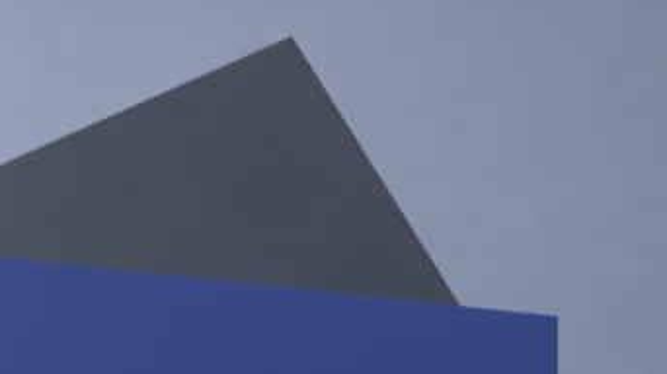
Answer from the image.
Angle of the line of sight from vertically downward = 25 deg
